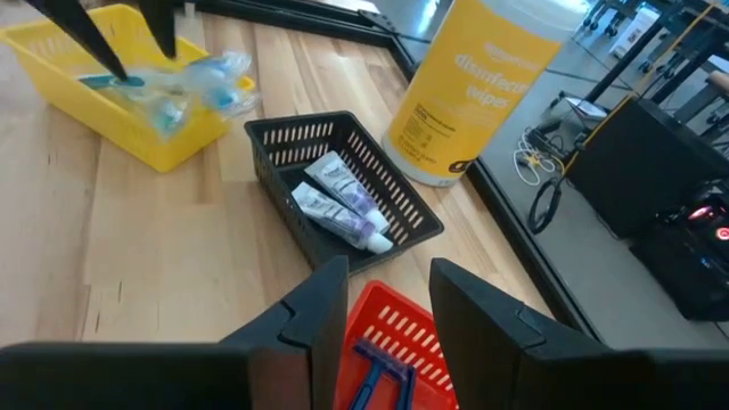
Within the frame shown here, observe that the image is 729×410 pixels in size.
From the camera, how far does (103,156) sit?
0.299 meters

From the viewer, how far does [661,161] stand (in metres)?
1.910

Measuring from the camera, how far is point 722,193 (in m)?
1.835

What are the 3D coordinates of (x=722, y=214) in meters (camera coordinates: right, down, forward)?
(1.769, 0.032, 1.797)

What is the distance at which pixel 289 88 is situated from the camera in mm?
456

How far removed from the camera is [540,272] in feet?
1.242

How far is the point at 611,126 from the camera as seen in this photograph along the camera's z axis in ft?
6.708

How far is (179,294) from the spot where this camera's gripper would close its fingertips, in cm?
20.0

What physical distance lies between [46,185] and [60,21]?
0.128m

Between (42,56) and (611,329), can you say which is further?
(611,329)

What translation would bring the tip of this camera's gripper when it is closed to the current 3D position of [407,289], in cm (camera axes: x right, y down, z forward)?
(2.9, 5.3, 21.2)

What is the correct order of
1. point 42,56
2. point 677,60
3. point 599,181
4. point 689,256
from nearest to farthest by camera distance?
1. point 42,56
2. point 689,256
3. point 599,181
4. point 677,60

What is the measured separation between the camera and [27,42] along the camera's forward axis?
0.936 feet

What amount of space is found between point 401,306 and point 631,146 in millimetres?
2300

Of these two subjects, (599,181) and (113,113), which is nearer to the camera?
(113,113)

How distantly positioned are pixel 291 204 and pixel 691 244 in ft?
7.811

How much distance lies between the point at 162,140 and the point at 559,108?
345.2 centimetres

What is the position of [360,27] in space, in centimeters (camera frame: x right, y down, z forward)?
(-0.2, -29.6, 60.4)

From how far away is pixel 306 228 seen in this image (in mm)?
261

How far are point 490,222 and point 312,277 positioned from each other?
0.371 m

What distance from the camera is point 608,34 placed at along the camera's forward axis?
4595 mm

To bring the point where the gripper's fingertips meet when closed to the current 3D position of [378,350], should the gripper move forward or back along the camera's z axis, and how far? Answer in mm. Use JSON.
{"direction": "forward", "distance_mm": 149}

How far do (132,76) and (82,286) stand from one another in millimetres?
160

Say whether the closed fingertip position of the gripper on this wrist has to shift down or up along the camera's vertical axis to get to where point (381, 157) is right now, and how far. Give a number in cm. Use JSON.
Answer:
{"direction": "up", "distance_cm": 6.5}

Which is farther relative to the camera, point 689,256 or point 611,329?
point 689,256

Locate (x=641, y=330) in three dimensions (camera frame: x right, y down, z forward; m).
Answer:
(1.287, 0.564, 1.681)

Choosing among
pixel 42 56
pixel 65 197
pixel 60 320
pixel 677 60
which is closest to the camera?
pixel 60 320
